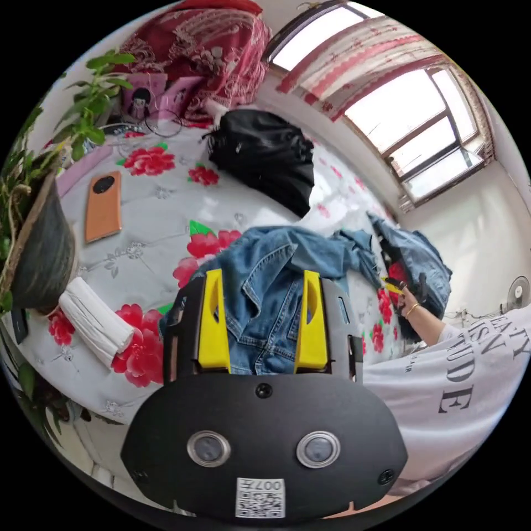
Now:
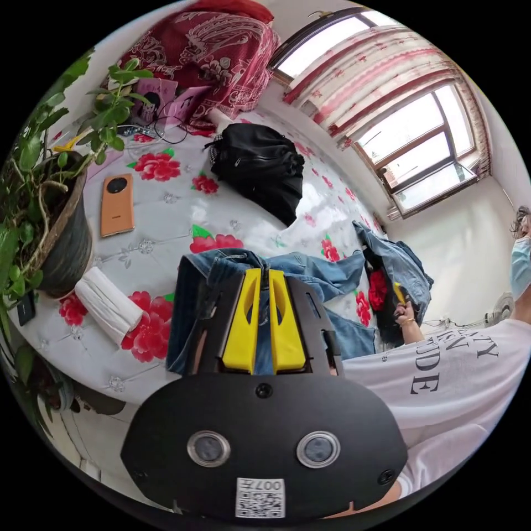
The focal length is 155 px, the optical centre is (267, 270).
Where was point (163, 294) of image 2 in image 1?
[157, 306]
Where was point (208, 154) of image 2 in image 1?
[205, 144]
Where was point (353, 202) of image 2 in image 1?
[363, 192]
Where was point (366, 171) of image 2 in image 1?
[374, 160]
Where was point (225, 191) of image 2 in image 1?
[228, 182]
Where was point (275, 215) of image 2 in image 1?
[286, 206]
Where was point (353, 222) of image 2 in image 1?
[367, 212]
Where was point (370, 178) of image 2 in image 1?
[378, 167]
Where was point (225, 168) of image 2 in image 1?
[225, 155]
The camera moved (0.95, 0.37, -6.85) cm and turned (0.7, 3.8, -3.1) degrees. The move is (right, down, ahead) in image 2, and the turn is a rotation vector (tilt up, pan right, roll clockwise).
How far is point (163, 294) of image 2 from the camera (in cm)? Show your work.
Same point in image 1: (157, 306)
Lens distortion: too large to triangulate
Depth ≈ 27.3 cm
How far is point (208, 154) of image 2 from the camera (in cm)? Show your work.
Same point in image 1: (205, 144)
Lens distortion: too large to triangulate
Depth ≈ 45.8 cm
